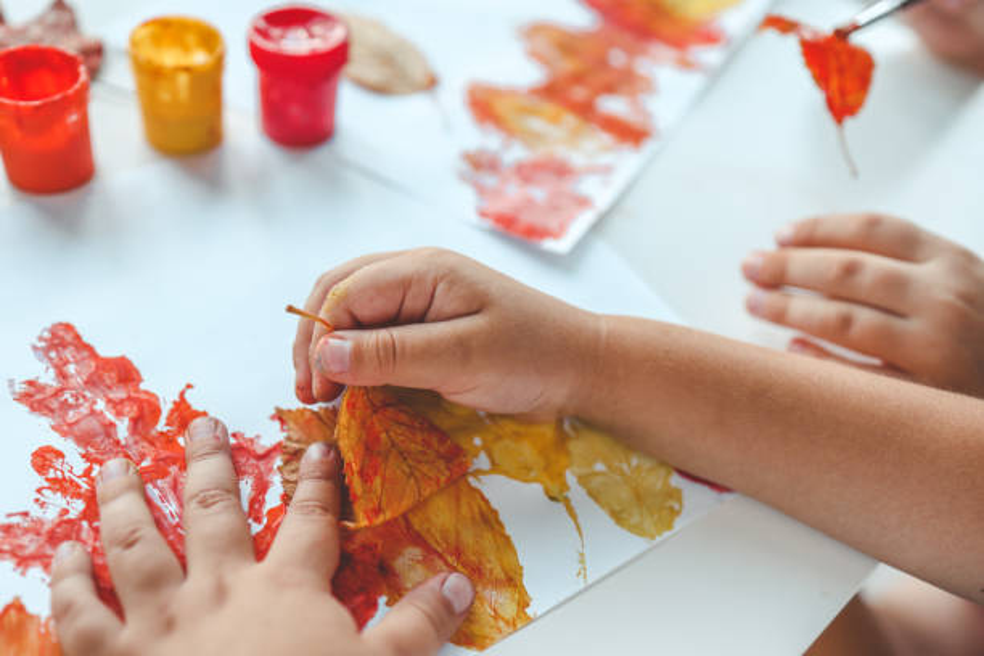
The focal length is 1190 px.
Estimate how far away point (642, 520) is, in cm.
31.1
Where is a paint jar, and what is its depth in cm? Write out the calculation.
Position in the image: (179, 82)
Opposite edges: (171, 16), (188, 151)
Apparent size = √((188 − 171)² + (151 − 16)²) = 136 px
True size ≈ 4.1 cm
Depth = focal length × true size ÷ apparent size = 1190 × 4.1 ÷ 136 = 35.9 cm
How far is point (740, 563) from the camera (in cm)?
30.7
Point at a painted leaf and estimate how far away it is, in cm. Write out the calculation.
Position in the image: (447, 550)
Opposite edges: (359, 529), (528, 594)
Apparent size = √((528 − 359)² + (594 − 529)²) = 181 px
True size ≈ 4.5 cm
Depth = focal length × true size ÷ apparent size = 1190 × 4.5 ÷ 181 = 29.6 cm
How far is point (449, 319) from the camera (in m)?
0.308
